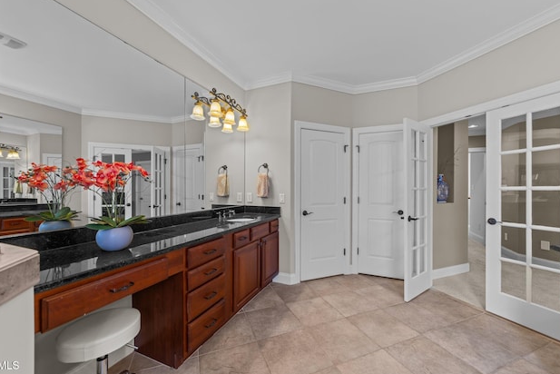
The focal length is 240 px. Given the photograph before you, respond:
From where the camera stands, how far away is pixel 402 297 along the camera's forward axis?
276cm

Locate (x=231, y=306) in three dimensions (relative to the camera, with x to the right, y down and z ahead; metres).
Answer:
(-0.44, 1.09, 2.21)

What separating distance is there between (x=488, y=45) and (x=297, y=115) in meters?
2.06

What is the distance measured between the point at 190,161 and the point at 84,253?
135 cm

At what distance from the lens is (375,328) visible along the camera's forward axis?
216cm

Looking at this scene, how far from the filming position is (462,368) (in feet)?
5.54

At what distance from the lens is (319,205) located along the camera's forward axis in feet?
10.7

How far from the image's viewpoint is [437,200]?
10.9 ft

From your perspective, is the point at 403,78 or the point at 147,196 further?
the point at 403,78

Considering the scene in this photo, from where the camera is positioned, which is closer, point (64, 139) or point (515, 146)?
point (64, 139)

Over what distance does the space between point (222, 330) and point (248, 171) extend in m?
1.93

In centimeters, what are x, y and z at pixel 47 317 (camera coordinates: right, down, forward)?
(-94, 53, 97)

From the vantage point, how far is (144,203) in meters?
1.98

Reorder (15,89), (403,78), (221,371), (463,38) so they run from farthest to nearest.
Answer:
(403,78)
(463,38)
(221,371)
(15,89)

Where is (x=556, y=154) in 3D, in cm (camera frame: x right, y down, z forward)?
(233, -27, 205)

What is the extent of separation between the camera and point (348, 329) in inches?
84.5

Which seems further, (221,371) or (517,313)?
(517,313)

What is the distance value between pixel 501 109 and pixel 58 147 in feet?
12.0

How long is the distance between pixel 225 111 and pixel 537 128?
9.98 feet

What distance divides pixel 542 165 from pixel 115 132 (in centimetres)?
356

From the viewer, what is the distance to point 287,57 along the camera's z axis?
2772 mm

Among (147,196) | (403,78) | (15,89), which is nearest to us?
(15,89)

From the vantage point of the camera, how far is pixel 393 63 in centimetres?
289
